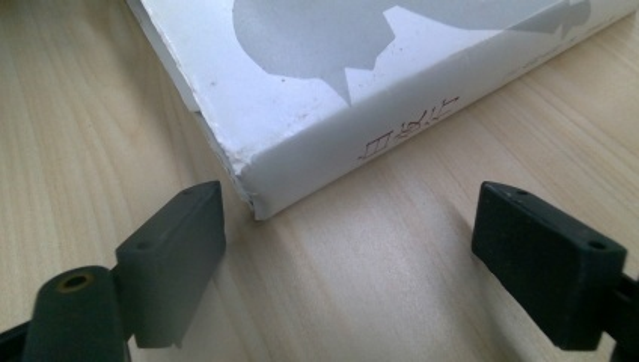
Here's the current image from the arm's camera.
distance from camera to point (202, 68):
8.3 cm
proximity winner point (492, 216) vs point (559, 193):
Point (492, 216)
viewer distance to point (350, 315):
9.2 cm
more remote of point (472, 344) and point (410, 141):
Point (410, 141)
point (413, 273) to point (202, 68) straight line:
8.2 cm
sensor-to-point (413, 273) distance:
9.7 cm
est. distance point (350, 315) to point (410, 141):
6.5 cm
